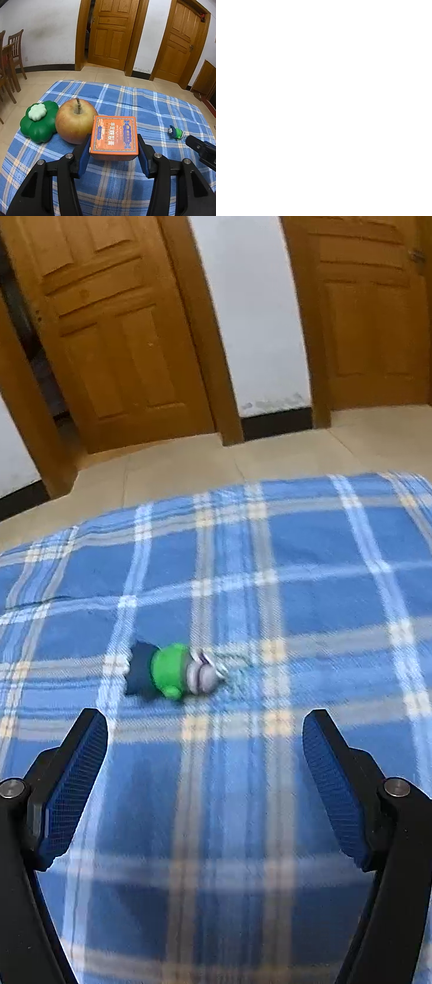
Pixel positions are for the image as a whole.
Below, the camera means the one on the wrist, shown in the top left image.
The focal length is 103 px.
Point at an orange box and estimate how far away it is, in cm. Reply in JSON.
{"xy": [114, 135], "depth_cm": 10.0}
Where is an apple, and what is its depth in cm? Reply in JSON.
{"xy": [75, 120], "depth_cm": 12.6}
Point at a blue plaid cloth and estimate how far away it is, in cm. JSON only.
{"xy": [149, 108], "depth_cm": 25.4}
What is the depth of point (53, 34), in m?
1.075
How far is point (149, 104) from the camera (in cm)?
26.6
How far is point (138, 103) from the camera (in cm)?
25.9
